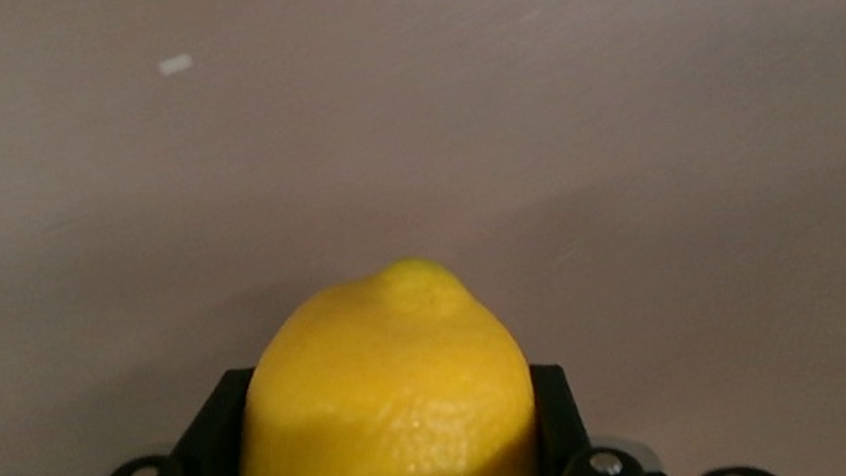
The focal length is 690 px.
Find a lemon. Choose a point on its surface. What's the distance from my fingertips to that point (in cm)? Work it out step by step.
Where the fingertips would meet: pixel (393, 396), depth ≈ 16.4 cm
Lemon: pixel (389, 462), depth ≈ 11.7 cm
Forward = object depth − fingertip depth = 11.7 − 16.4 = -4.7 cm
Right of the fingertips ≈ 0.2 cm
Down from the fingertips ≈ -0.6 cm
Distance = √(forward² + right² + down²) = √((-4.7)² + 0.2² + (-0.6)²) = 4.7 cm
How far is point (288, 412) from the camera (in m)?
0.12
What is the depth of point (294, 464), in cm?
12.0
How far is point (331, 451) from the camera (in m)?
0.12
